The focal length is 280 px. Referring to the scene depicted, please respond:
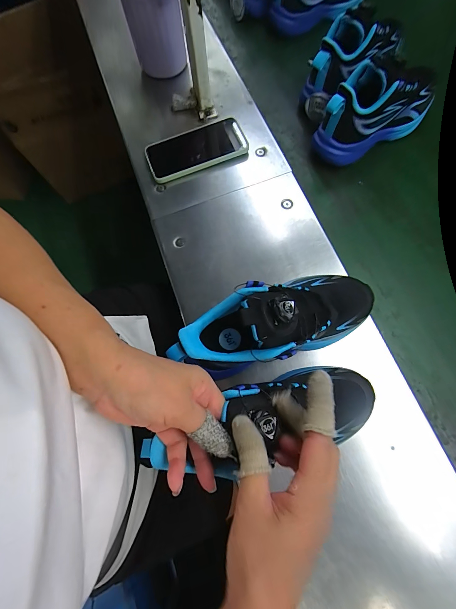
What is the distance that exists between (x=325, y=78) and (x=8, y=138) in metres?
1.11

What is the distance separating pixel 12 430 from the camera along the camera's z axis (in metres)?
0.14

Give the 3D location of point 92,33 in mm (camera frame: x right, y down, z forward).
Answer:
(-318, -634, 658)

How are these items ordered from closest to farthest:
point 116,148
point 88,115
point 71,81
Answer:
1. point 71,81
2. point 88,115
3. point 116,148

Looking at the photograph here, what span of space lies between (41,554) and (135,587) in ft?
2.81

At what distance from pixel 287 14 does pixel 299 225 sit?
446 millimetres

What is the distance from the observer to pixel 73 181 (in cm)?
117.1

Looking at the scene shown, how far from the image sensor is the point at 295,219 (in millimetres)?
426

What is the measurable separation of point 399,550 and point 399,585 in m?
0.03

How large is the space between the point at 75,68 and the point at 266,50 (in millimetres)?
559

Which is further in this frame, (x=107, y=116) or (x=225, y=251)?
(x=107, y=116)

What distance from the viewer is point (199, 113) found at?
498 mm

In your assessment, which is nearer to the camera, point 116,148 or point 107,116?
point 107,116

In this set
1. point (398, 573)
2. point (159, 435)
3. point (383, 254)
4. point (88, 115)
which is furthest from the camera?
point (88, 115)

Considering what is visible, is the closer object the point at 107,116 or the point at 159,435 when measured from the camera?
the point at 159,435

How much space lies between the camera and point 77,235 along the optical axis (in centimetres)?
136.9

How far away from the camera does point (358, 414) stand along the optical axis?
0.29 meters

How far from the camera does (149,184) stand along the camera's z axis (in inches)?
18.12

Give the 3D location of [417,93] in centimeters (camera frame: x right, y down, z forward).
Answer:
(29.2, -32.6, 43.5)

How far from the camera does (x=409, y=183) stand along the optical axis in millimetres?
454

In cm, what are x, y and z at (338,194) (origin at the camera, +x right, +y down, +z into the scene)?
(18.1, -18.1, 46.4)

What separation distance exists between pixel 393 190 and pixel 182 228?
13.61 inches

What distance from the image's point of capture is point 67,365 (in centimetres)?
20.1
